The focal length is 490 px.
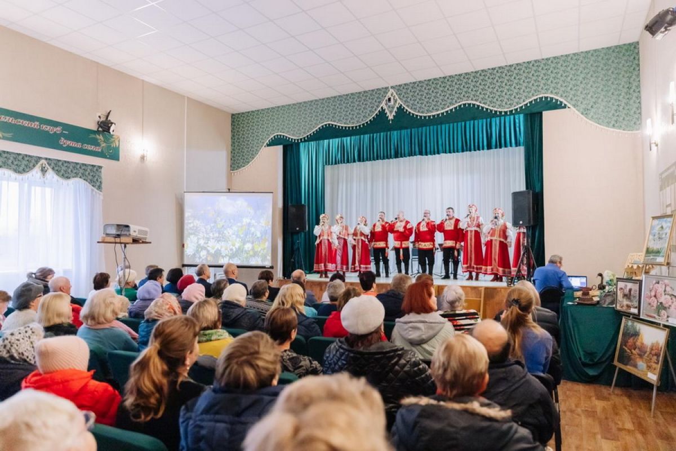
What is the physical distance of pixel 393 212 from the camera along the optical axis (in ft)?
33.4

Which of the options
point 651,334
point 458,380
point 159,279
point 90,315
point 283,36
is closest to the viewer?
point 458,380

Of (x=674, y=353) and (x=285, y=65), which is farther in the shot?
(x=285, y=65)

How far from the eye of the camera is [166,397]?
163 centimetres

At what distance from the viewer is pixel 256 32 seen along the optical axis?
6.38 metres

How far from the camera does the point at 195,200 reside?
8734 millimetres

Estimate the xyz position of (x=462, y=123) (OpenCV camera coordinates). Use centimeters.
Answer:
(222, -183, 875)

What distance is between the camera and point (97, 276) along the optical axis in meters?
4.42

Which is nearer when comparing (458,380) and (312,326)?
(458,380)

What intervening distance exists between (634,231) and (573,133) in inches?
62.9

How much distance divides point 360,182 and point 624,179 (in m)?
5.10

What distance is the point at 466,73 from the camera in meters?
7.80

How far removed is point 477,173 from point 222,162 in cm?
502

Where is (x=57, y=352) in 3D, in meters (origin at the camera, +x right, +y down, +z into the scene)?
(-0.97, 0.44, 1.69)

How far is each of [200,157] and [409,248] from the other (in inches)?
167

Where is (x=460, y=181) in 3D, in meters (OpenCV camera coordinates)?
(2.39, -0.85, 9.55)

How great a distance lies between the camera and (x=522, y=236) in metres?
7.36

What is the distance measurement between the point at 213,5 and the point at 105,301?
13.7 ft

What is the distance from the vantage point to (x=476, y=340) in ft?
5.23

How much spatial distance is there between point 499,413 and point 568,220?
648 cm

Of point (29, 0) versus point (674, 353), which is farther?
point (29, 0)

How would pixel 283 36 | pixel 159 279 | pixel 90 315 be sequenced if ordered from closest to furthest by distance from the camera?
pixel 90 315
pixel 159 279
pixel 283 36

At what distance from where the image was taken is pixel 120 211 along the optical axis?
25.3ft
